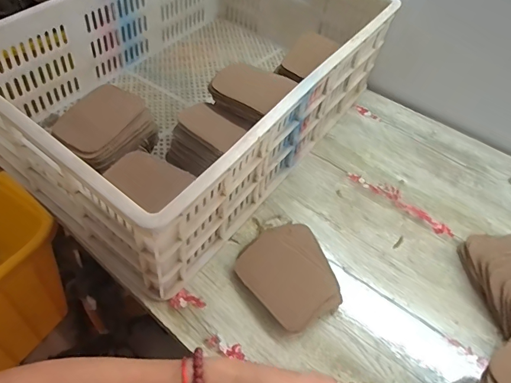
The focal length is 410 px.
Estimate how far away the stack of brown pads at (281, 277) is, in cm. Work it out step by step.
Endpoints: (262, 231), (317, 321)
Actual span ≈ 13.9 cm
Span in pixels = √((317 - 262)² + (321 - 231)²) = 105 px
Depth = focal length · actual span / span in pixels = 410 · 13.9 / 105 = 54.3 cm
